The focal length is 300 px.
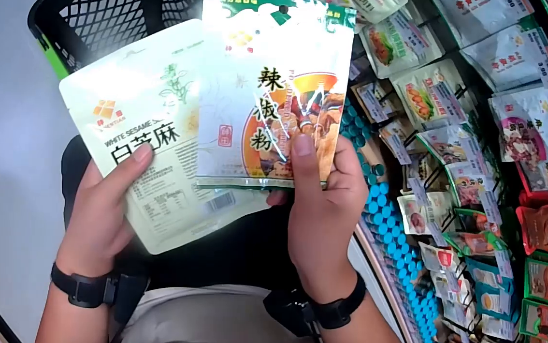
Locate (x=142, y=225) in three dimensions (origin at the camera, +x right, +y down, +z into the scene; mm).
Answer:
(-123, 50, 257)

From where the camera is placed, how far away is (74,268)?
228mm

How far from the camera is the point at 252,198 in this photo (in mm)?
288

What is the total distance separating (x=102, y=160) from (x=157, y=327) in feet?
0.688

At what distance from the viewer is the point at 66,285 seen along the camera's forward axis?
228 mm

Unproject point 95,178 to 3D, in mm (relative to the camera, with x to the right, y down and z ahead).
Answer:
(-154, 2, 225)

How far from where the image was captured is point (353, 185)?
0.832ft

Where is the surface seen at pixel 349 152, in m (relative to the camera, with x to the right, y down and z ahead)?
(0.066, -0.018, 0.257)

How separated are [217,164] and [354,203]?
0.124 metres

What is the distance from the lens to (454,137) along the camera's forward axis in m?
0.562

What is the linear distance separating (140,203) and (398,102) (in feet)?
2.212

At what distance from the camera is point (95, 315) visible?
24.4 cm

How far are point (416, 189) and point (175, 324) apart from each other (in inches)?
25.74

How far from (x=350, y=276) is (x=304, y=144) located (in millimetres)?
136

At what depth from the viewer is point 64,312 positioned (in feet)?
0.730

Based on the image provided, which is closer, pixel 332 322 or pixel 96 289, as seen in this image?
pixel 96 289

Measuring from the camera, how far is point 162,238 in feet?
0.878

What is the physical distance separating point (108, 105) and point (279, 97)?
0.462ft

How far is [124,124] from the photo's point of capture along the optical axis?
0.228 m
